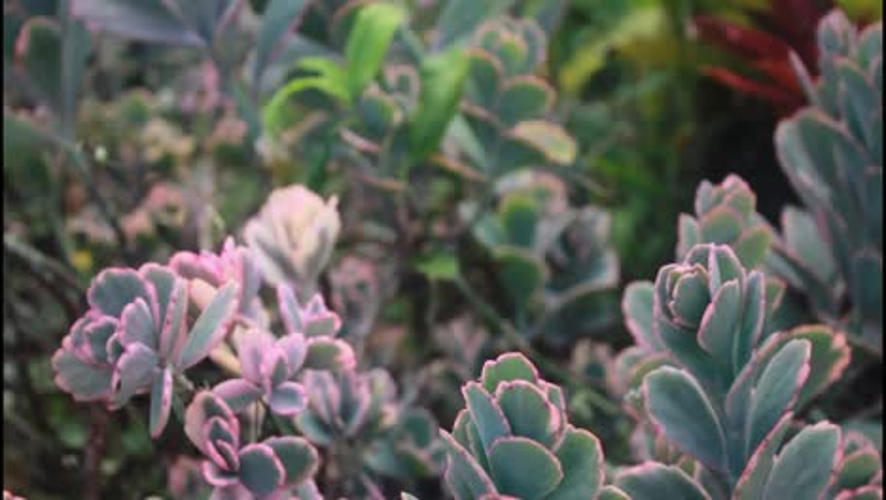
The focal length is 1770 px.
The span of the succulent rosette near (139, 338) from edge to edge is 0.080 meters.
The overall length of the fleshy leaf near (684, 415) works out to 0.044 meters.
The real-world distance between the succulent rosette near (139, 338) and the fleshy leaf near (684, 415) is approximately 0.212 meters.
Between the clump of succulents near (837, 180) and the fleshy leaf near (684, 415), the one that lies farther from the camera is the clump of succulents.
